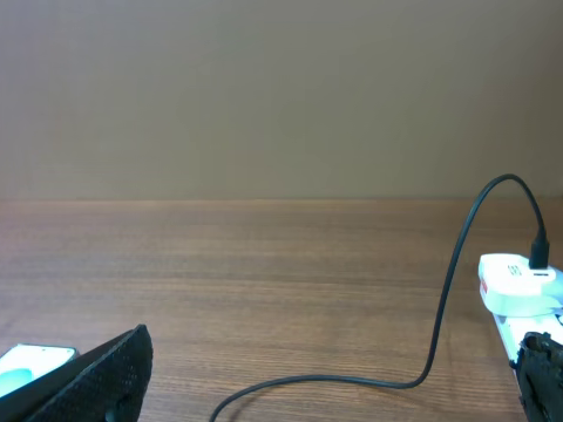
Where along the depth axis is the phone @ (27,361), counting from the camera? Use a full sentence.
From where the picture was taken, the phone @ (27,361) is about 33.5 cm away.
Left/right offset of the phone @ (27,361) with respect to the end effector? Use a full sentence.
To line the gripper up with the phone @ (27,361), it needs to move 27.5 cm left.
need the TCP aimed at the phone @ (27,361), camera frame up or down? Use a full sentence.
Judging by the wrist camera, the tool tip reaches alignment with the phone @ (27,361) by moving down.
